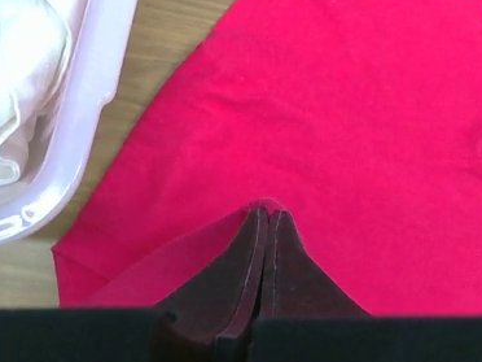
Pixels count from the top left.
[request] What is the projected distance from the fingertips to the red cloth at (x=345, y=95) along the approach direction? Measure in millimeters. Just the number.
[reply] 163
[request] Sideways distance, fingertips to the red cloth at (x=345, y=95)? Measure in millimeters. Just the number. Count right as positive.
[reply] +41
